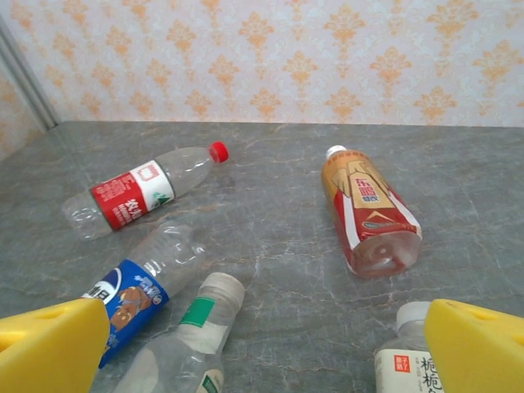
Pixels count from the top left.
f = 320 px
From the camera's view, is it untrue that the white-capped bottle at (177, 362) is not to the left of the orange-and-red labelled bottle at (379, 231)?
Yes

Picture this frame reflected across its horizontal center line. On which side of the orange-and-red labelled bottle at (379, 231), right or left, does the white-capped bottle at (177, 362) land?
Left

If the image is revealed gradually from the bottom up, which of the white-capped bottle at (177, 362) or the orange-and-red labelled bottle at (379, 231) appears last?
The orange-and-red labelled bottle

